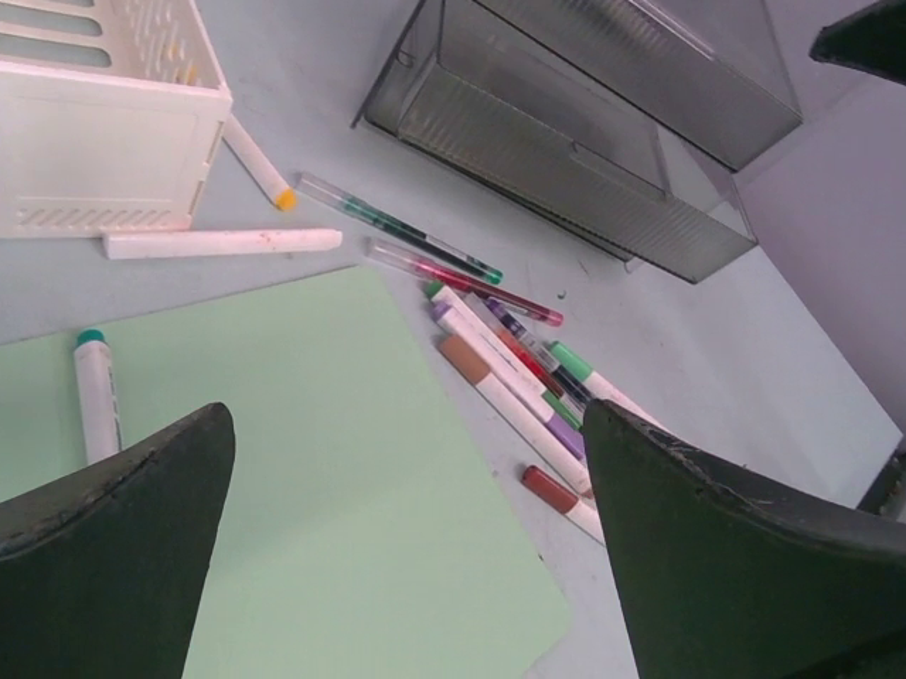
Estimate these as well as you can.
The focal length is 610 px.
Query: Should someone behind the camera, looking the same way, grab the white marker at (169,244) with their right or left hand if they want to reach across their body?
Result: right
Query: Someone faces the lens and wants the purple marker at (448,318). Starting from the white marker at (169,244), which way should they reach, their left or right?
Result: left
